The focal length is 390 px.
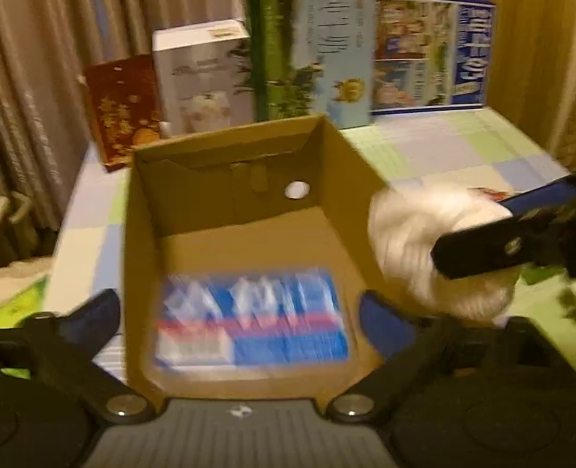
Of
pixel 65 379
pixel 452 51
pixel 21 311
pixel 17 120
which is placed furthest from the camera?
pixel 17 120

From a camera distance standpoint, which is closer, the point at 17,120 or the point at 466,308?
the point at 466,308

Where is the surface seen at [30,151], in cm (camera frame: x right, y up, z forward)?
(-105.7, 32.8, 131.8)

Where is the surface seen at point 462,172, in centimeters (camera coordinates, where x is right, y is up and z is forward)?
(27.1, 8.8, 55.0)

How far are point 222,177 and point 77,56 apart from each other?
3.951ft

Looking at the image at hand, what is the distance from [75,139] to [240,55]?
1220 mm

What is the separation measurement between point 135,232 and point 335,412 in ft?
0.955

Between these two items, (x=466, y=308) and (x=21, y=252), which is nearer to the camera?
(x=466, y=308)

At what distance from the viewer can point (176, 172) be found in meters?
0.401

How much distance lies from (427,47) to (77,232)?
25.52 inches

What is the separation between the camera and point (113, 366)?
323 mm

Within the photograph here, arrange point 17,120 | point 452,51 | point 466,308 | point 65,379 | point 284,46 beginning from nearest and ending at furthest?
1. point 65,379
2. point 466,308
3. point 284,46
4. point 452,51
5. point 17,120

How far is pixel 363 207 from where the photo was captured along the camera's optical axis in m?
0.372

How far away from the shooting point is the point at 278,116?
59.4 centimetres

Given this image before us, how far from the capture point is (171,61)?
1.584 feet

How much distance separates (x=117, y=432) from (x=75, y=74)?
156.2cm

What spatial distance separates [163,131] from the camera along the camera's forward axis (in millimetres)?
568

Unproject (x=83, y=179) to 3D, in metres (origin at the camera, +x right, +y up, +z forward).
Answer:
(-0.324, 0.084, 0.551)

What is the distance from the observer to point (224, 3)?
1.228 meters

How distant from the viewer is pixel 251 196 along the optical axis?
44.9cm

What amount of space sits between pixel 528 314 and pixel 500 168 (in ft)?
0.940

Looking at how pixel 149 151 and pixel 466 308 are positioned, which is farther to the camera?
pixel 149 151

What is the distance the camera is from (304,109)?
59.8cm
